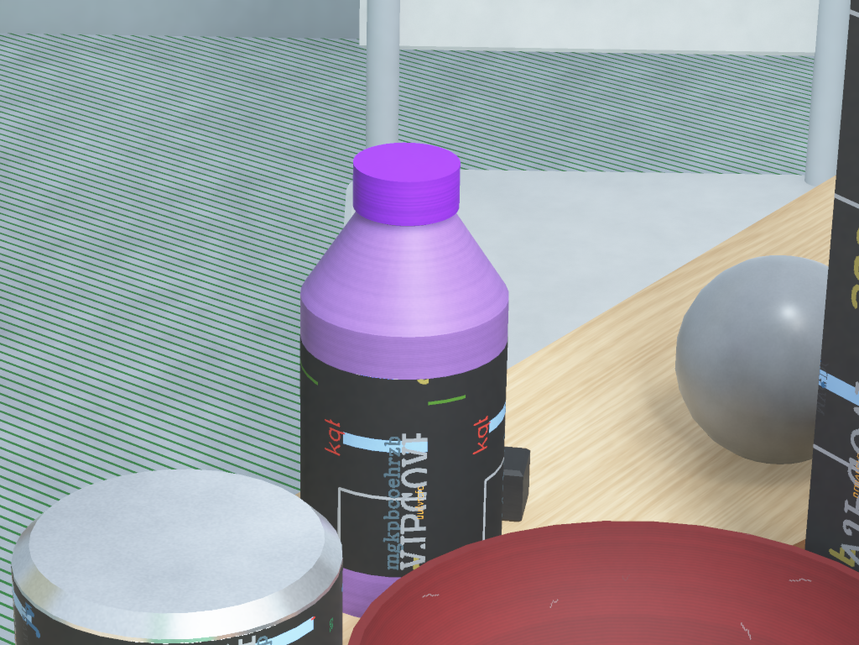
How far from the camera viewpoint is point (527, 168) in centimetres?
369.4

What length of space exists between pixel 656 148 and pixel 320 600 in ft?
10.447

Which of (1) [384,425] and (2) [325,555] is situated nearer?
(2) [325,555]

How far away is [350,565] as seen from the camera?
0.807 metres

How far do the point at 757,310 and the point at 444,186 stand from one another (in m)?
0.141

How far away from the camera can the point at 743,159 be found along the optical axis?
3738mm

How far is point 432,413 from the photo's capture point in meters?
0.784

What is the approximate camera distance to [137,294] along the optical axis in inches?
130.18

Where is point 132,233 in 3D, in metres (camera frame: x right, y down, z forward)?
(-0.367, -0.109, 3.471)

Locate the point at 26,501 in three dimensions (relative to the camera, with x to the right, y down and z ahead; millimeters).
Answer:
(-408, 181, 2839)

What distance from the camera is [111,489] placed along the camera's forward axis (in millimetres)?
649

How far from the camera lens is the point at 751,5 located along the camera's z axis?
7.747 ft

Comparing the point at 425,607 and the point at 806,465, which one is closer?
the point at 425,607

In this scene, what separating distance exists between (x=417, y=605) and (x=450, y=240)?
104 millimetres

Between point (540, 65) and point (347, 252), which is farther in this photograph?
point (540, 65)

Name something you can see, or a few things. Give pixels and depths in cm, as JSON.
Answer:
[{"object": "ball", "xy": [756, 357], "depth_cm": 86.7}]

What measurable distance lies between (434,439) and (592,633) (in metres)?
0.070

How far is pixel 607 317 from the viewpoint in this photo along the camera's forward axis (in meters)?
1.006
